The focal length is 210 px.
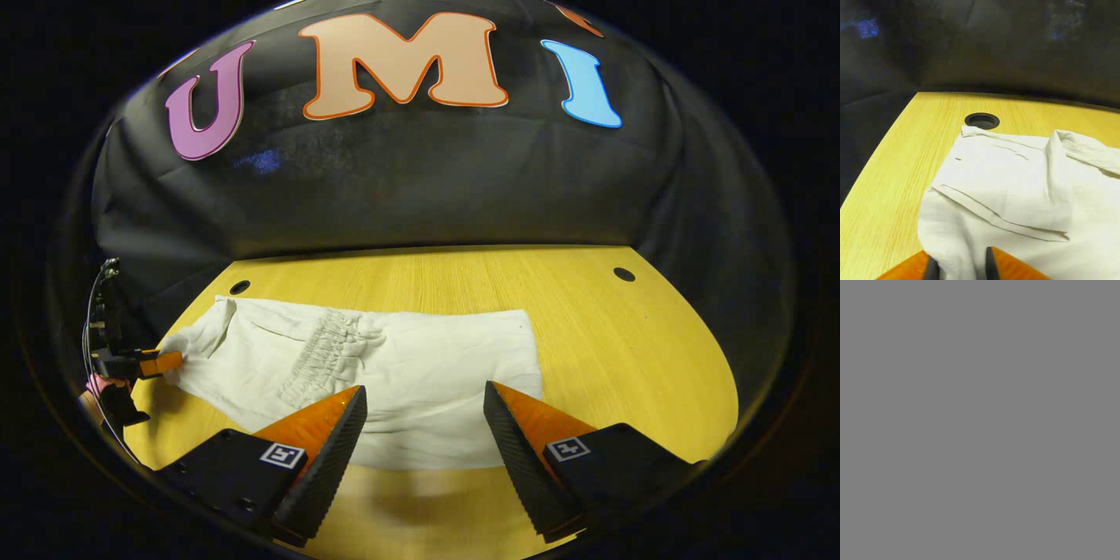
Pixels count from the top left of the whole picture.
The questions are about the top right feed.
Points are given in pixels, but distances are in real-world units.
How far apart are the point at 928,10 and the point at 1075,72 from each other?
0.979 ft

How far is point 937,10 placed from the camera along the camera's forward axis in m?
0.28

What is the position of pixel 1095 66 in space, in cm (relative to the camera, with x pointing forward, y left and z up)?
(34.5, -23.2, 17.3)

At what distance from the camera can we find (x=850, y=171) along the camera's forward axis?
409 mm

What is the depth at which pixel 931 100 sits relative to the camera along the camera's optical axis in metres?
0.39

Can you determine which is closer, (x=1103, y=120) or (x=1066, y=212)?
(x=1066, y=212)

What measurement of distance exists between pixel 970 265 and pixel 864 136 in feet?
1.25

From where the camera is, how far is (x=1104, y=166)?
228 mm

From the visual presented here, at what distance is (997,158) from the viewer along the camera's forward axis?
0.790ft

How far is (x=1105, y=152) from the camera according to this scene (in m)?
0.25

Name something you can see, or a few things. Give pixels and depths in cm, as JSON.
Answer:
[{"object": "wooden table", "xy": [874, 204], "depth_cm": 18.2}]

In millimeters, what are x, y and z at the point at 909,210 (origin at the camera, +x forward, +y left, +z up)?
(178, 67, -75)

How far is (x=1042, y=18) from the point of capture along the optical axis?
287 millimetres

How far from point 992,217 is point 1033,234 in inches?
1.59

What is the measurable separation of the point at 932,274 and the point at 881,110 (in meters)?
0.38

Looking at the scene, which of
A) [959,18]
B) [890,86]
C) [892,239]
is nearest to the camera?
[892,239]

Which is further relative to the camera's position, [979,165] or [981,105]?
[981,105]

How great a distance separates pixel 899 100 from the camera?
0.40 metres
